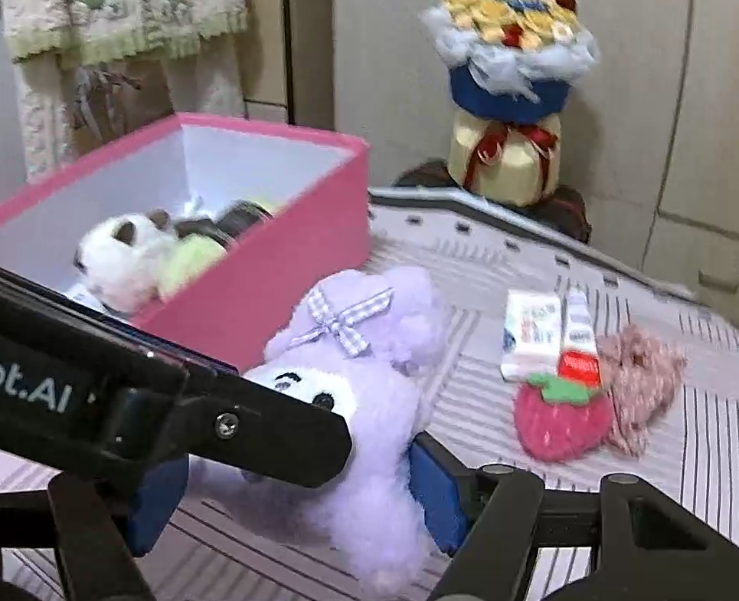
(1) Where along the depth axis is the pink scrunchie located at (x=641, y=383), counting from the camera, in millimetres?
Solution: 338 mm
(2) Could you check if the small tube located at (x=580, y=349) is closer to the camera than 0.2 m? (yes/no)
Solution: no
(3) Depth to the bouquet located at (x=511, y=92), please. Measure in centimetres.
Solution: 80.6 cm
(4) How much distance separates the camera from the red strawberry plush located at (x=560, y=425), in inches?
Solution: 13.2 in
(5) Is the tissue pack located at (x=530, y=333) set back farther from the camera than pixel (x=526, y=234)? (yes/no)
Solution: no
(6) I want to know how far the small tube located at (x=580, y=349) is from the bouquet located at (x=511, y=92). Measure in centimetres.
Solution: 54.2 cm
